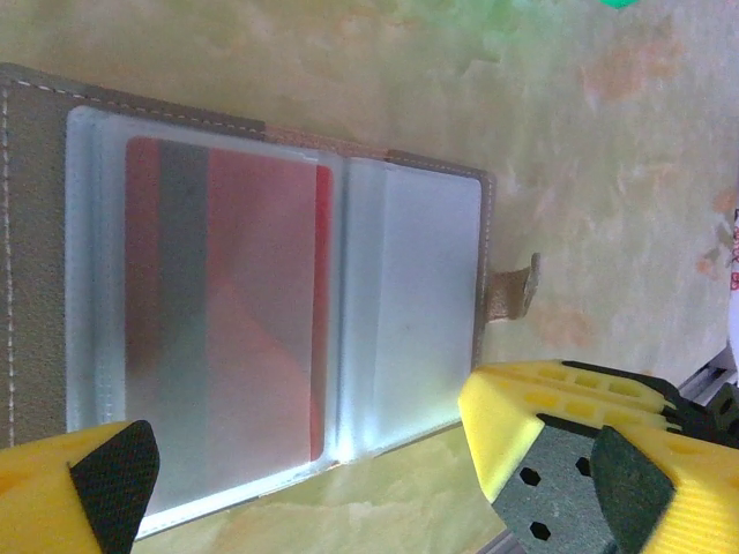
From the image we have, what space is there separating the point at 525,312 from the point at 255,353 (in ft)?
0.470

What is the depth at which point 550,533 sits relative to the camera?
0.137m

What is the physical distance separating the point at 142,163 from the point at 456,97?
0.399 ft

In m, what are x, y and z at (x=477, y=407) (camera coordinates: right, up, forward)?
(0.038, -0.046, 0.158)

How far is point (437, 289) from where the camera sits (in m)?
0.163

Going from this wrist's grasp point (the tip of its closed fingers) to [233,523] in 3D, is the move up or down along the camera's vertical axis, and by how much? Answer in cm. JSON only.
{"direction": "down", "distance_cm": 4.1}

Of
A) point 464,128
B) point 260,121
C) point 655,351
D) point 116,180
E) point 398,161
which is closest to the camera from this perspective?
point 116,180

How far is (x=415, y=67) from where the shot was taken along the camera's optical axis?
0.159 metres

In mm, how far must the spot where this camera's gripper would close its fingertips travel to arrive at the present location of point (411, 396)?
67

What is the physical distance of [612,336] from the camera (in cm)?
28.5

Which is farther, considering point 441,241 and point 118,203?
point 441,241

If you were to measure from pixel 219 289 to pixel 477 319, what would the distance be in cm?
11.2

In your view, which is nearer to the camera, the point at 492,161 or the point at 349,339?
the point at 349,339

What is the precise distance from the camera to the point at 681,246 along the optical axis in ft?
1.176

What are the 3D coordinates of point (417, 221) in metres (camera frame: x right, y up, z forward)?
(0.016, 0.019, 0.154)

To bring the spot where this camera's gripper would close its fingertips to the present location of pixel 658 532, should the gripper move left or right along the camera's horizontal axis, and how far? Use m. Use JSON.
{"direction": "right", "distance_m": 0.046}

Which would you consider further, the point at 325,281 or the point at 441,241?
the point at 441,241

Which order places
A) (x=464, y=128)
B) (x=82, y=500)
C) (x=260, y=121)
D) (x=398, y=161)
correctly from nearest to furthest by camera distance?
(x=82, y=500), (x=260, y=121), (x=398, y=161), (x=464, y=128)

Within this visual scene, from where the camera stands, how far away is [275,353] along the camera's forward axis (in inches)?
4.80

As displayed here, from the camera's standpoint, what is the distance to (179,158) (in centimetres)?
10.2

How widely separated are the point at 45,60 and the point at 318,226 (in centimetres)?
7.0

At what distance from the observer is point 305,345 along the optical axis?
12.8 cm

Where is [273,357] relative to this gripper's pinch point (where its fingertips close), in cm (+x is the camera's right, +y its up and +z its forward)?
(-2.7, 0.8, 2.6)

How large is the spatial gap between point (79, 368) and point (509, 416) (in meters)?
0.117

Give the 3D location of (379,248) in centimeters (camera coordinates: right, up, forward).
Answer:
(0.3, 0.9, 14.3)

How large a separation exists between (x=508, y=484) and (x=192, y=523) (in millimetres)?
93

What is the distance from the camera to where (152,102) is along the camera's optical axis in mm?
106
